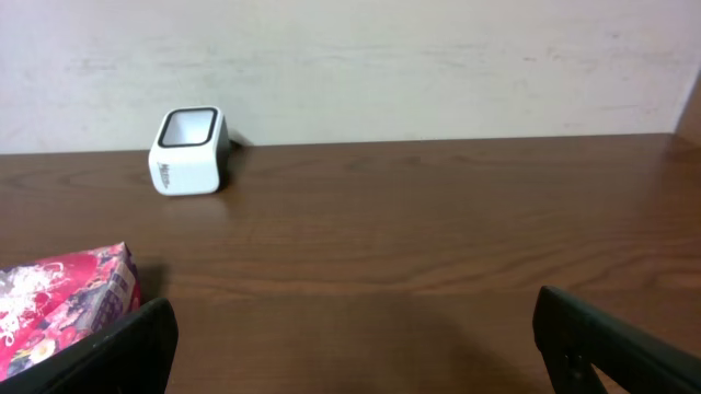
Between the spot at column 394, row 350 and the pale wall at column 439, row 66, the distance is 17.1 in.
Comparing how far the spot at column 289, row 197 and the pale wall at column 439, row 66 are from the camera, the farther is the pale wall at column 439, row 66.
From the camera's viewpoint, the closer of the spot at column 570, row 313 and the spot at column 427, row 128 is the spot at column 570, row 313.
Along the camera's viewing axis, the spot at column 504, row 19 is 20.1 in out.
